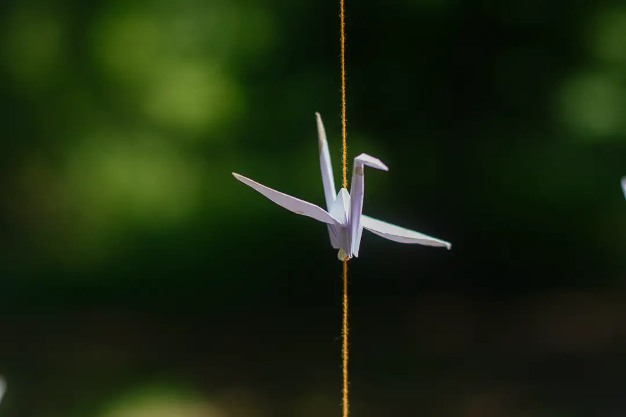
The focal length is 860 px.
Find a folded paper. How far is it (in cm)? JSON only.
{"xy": [342, 207], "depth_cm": 30.4}
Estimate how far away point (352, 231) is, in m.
0.298
